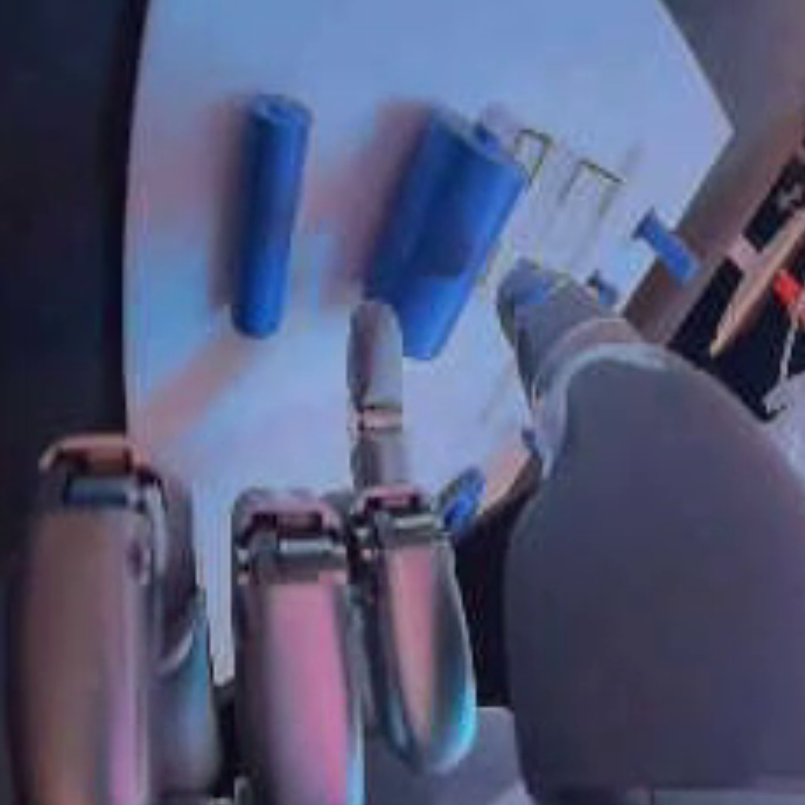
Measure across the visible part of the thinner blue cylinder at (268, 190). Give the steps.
True span ≈ 5.1 cm
Edge pixels: (248, 337), (282, 98)
Span in the image = √((282 - 248)² + (337 - 98)²) = 241 px
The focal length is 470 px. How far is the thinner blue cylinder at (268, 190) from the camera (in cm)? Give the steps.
Distance from the camera = focal length × true span / span in the image = 470 × 5.1 / 241 = 9.9 cm
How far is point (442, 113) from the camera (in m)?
0.131
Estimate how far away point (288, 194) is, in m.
0.098
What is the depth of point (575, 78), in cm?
15.9
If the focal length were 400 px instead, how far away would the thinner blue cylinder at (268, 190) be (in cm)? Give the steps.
Distance from the camera = focal length × true span / span in the image = 400 × 5.1 / 241 = 8.5 cm
